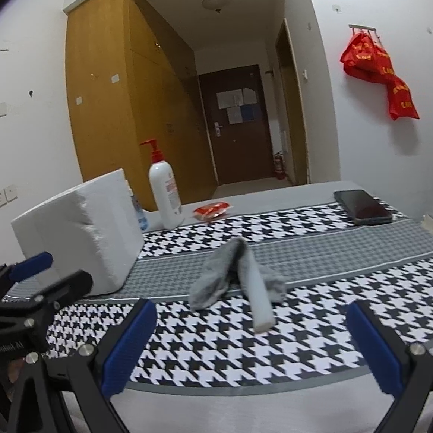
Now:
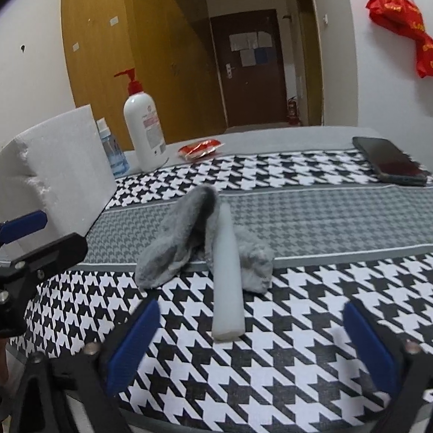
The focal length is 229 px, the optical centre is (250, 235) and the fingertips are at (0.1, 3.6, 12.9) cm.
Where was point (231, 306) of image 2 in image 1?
[264, 311]
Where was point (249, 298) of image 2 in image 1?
[273, 306]
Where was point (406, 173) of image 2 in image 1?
[375, 215]
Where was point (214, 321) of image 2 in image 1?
[254, 321]
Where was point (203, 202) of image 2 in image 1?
[237, 248]
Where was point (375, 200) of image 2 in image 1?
[352, 239]
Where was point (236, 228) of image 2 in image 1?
[258, 265]
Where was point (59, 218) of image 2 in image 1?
[108, 261]
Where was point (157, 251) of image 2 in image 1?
[206, 282]
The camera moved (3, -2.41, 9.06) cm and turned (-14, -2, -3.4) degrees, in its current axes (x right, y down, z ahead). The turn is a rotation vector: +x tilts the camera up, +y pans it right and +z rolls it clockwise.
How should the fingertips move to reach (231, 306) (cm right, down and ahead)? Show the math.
In image 1: (264, 311)
Lens distortion: small
Without the rotation = (264, 311) rotated by (14, 2, 3.4) degrees = (268, 253)
Parallax in y = 253 - 306 = -53 px
Pixels from centre = 253 - 235 = 18 px
Depth = (focal length × move down - pixels from centre × move ahead) / parallax = (229 × (-2.41) - 18 × 9.06) / (-53) = (-551.89 - 163.08) / (-53) = -714.97 / (-53) = 13.5 cm
Right of the camera = (x - centre x) × depth / focal length = (231 - 250) × 13.5 / 229 = -1.1 cm
Down from the camera = (y - centre y) × depth / focal length = (306 - 235) × 13.5 / 229 = 4.2 cm
Offset = (right, down, depth) - fingertips = (-1.1, 4.2, 13.5) - (0.1, 3.6, 12.9) = (-1.2, 0.6, 0.6) cm
Between the fingers? yes
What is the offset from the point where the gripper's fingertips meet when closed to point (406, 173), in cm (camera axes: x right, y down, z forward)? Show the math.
In image 1: (375, 215)
Lens distortion: too large to triangulate
Depth ≈ 24.0 cm
Right of the camera ≈ 20.3 cm
Down from the camera ≈ -8.1 cm
Offset = (right, down, depth) - fingertips = (20.3, -8.1, 24.0) - (0.1, 3.6, 12.9) = (20.2, -11.7, 11.1) cm
Between the fingers? no
